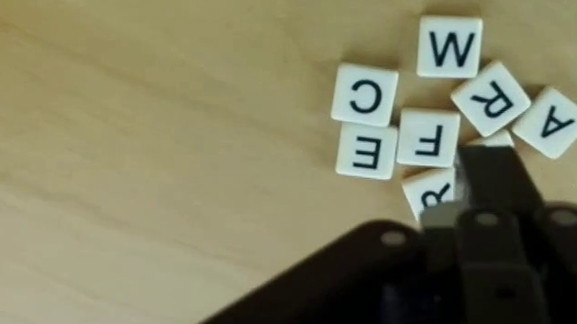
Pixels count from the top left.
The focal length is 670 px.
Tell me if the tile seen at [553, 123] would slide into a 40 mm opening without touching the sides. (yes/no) yes
